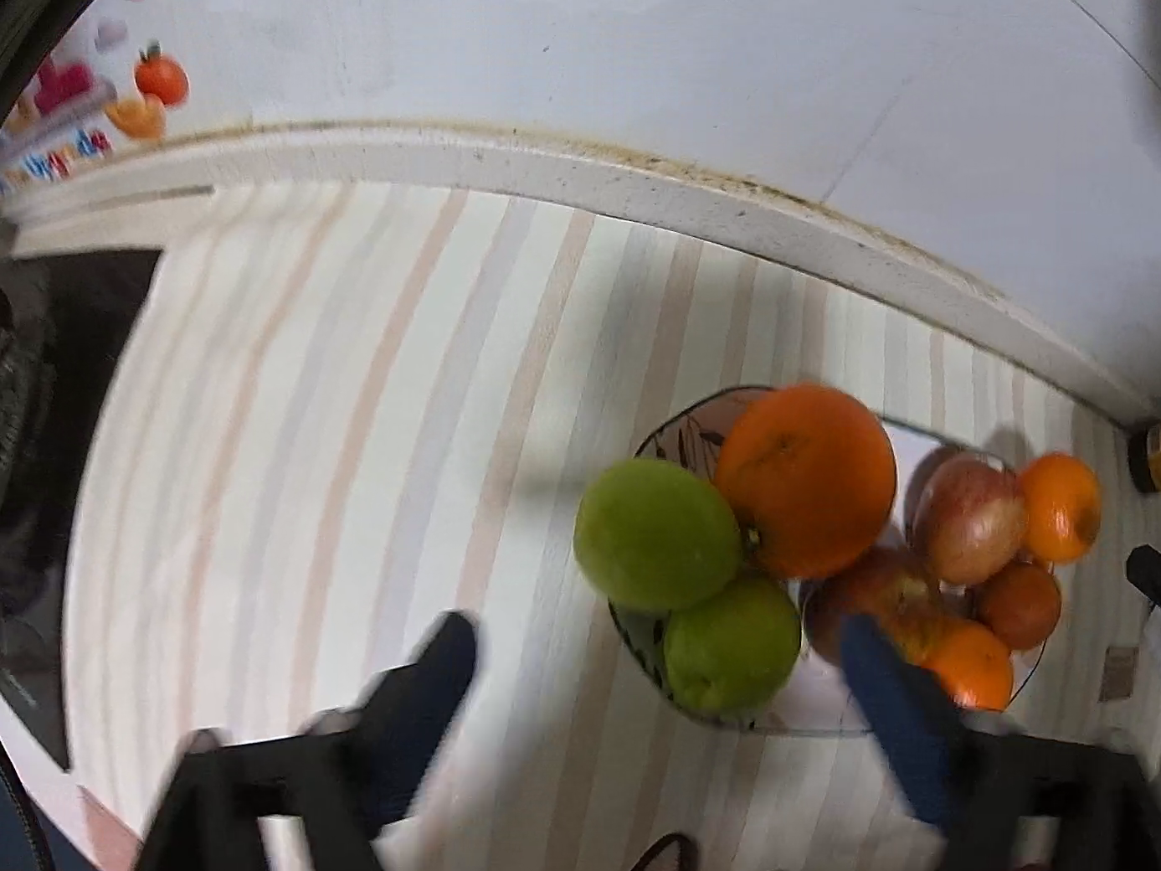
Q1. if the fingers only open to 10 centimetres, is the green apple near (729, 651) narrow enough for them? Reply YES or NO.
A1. YES.

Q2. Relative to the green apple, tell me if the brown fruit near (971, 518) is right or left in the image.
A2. right

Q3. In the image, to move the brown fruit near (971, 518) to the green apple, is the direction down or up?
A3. down

